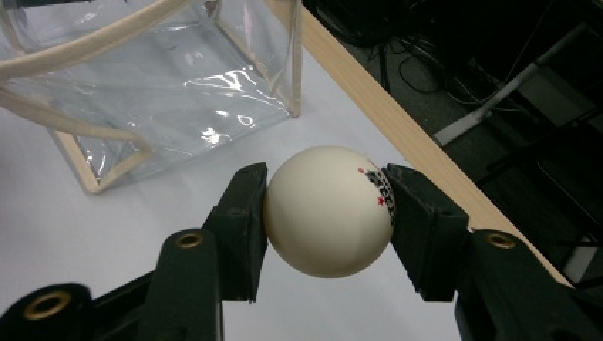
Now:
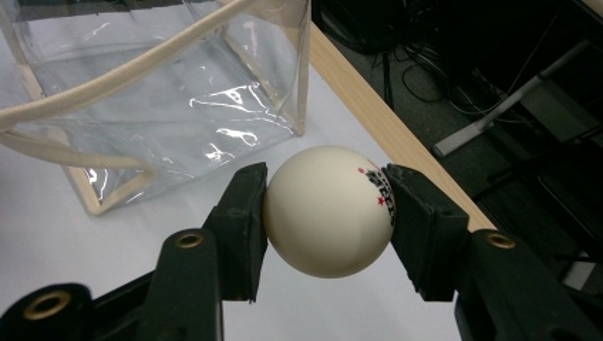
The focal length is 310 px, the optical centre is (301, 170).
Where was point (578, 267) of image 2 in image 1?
[580, 253]
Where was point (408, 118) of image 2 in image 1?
[406, 109]
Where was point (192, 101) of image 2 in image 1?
[187, 83]
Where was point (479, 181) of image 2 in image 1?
[479, 170]
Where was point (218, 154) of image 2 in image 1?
[215, 135]
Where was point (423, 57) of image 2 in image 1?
[419, 49]
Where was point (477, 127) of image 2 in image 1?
[474, 116]
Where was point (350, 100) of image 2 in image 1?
[346, 83]
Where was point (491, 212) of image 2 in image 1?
[492, 200]
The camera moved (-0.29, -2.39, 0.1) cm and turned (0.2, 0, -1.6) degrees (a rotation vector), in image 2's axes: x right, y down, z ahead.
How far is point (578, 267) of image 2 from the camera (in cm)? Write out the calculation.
In image 1: (580, 253)
Lens distortion: small
Without the rotation = (580, 253) rotated by (-0.2, 0, 1.6) degrees = (578, 262)
Parallax in y = 262 - 267 = -5 px, too small to triangulate
Estimated depth: about 131.2 cm
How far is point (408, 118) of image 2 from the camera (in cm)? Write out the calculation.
In image 1: (406, 109)
Lens distortion: small
Without the rotation = (406, 109) rotated by (-0.2, 0, 1.6) degrees = (408, 113)
Parallax in y = 113 - 118 = -5 px, too small to triangulate
Estimated depth: about 146.5 cm
